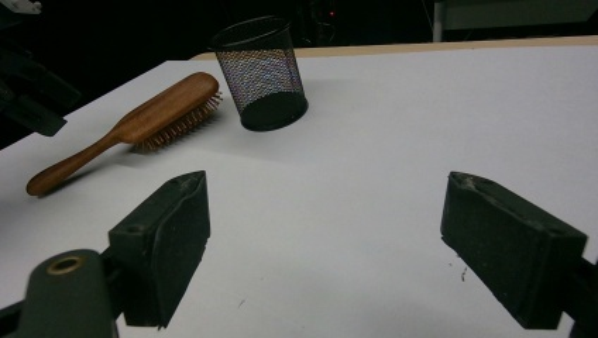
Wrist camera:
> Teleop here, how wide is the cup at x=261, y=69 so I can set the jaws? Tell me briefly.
roughly 75 millimetres
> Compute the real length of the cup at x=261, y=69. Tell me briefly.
Somewhere around 124 millimetres.
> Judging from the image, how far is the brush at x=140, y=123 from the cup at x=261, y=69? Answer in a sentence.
It's about 153 millimetres.
